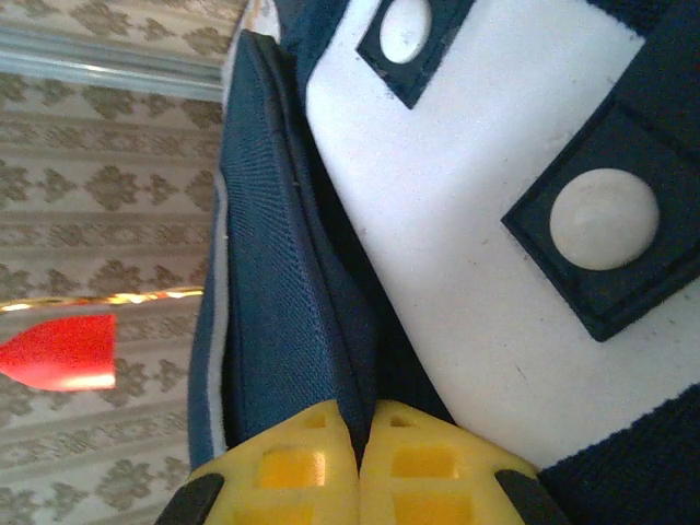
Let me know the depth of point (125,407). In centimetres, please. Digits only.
59.7
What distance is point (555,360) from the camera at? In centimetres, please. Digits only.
6.3
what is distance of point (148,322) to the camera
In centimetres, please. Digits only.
62.6
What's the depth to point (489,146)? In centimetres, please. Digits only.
7.1
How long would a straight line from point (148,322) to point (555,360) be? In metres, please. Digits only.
0.658
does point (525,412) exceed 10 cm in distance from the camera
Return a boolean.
False
